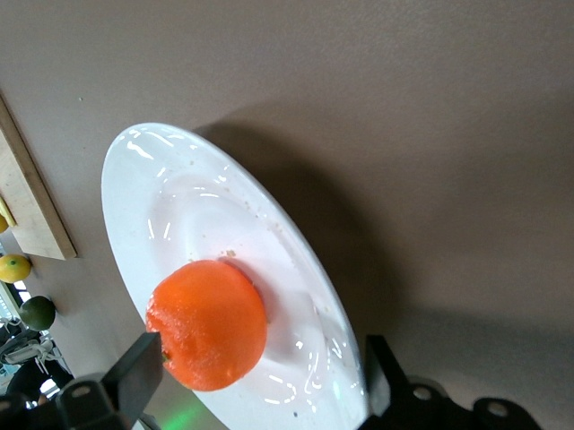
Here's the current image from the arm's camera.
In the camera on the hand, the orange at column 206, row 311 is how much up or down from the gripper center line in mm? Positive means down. -10
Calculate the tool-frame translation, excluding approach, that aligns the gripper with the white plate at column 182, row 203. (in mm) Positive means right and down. [-53, -62]
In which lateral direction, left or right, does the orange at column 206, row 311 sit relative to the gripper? left
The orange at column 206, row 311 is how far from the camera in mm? 175
